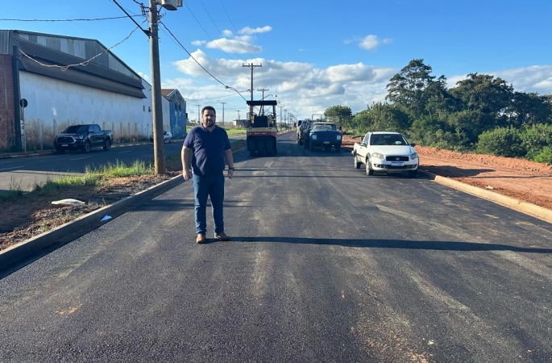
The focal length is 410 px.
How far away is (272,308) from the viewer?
378cm

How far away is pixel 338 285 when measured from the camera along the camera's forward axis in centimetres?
433

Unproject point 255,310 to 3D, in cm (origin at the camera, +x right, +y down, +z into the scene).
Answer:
(-18, 117, 375)

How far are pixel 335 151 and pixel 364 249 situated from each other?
23.1 m

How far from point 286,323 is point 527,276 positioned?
2988 millimetres

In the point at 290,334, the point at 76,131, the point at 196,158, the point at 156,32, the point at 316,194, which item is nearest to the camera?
the point at 290,334

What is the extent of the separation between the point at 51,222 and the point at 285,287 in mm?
4356

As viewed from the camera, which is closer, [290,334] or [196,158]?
[290,334]

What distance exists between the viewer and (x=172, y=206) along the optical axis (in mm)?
8539

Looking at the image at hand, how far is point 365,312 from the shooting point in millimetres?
3711

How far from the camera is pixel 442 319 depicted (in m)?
3.58

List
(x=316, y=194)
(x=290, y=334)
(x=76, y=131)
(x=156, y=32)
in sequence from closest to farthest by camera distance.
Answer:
(x=290, y=334) → (x=316, y=194) → (x=156, y=32) → (x=76, y=131)

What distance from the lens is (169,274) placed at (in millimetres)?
4617

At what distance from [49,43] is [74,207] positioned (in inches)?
1129

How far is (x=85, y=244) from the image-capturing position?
19.0 feet

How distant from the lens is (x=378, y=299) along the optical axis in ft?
13.1

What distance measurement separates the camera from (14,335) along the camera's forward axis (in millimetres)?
3275

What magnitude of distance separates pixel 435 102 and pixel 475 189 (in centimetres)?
4624

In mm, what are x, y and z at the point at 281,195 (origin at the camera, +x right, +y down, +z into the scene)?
(137, 343, 9969)

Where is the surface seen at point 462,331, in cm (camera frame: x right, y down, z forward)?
(154, 123, 338)

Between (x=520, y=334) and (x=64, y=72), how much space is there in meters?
34.2

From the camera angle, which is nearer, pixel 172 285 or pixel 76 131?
pixel 172 285

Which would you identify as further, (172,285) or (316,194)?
(316,194)
